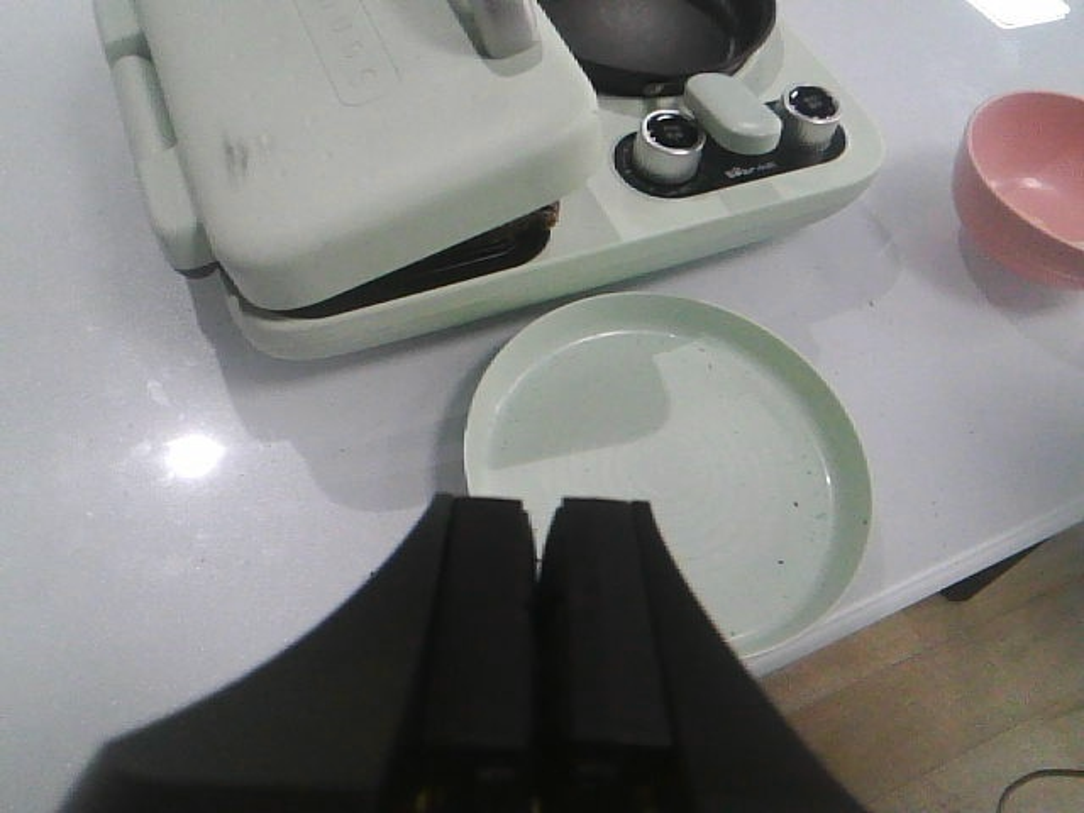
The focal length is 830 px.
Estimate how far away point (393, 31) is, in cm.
35.4
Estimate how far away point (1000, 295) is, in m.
0.479
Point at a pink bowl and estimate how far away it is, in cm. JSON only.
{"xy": [1018, 176], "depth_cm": 51.2}
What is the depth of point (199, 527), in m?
0.355
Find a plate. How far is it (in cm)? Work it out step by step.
Pixel: (668, 402)
Opposite edges: (503, 349), (860, 554)
Span in the image = √((860 - 503)² + (554 - 349)²) = 412 px
Physical span ≈ 18.4 cm
Depth = focal length × physical span / span in the image = 830 × 18.4 / 412 = 37.1 cm
